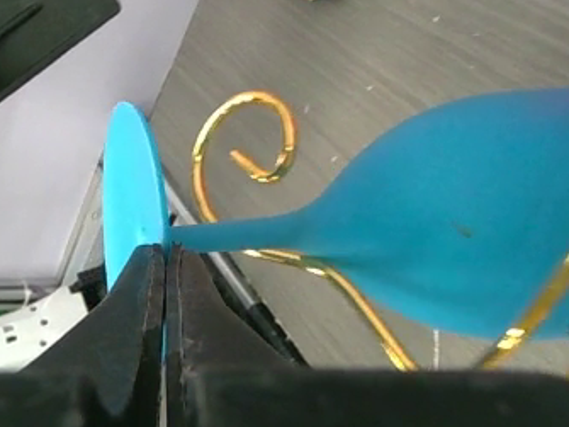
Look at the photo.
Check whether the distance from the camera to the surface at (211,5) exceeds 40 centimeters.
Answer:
Yes
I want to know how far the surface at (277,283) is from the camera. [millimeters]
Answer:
Roughly 615 millimeters
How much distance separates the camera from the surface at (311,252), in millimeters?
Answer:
Roughly 173 millimeters
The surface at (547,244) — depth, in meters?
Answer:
Roughly 0.160 meters
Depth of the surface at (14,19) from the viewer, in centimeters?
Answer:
Roughly 27.4 centimeters
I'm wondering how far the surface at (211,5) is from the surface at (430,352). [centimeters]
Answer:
Roughly 41.8 centimeters
